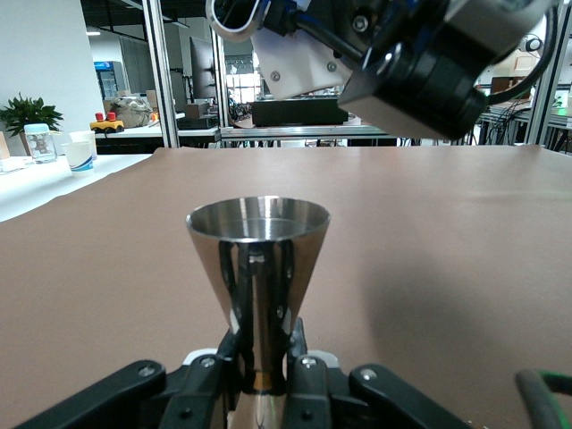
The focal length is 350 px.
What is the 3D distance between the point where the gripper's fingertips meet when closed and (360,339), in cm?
14.7

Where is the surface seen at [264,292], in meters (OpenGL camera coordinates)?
(-0.008, -0.023, -0.109)

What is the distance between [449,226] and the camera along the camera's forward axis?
1.648 feet

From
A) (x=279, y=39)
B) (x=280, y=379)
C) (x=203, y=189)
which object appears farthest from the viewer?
(x=203, y=189)

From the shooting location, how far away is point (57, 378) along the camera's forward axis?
0.257 m

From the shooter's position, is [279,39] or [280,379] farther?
[279,39]

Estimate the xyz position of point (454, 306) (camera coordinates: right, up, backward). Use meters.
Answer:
(0.156, -0.083, -0.324)

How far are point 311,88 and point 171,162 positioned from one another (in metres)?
0.807

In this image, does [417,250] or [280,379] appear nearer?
[280,379]

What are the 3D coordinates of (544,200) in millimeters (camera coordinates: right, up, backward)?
(441, 30, -591)

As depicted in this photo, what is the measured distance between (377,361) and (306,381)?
181 millimetres

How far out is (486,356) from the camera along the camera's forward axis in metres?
0.265

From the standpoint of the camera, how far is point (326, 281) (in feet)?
1.221

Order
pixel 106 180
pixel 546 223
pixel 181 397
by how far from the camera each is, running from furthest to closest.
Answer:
pixel 106 180 → pixel 546 223 → pixel 181 397

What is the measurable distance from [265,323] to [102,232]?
19.19 inches

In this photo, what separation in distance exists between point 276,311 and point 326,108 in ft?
5.568

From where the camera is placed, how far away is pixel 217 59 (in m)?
1.655

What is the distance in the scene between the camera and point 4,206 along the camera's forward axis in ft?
2.226

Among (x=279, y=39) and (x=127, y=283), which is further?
(x=127, y=283)

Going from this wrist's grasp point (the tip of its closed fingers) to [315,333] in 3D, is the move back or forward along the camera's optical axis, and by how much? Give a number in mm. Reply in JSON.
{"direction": "forward", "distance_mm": 131}

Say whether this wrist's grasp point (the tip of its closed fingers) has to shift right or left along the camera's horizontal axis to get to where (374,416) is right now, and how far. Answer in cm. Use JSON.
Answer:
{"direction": "right", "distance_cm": 3.6}

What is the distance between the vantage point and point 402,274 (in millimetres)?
381

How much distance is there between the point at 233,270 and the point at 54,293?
35.4 centimetres

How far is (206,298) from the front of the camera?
35.0 centimetres

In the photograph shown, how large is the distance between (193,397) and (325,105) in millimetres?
1723

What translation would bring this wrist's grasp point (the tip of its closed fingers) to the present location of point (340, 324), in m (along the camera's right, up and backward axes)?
(0.056, -0.032, -0.141)

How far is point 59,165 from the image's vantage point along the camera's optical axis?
41.37 inches
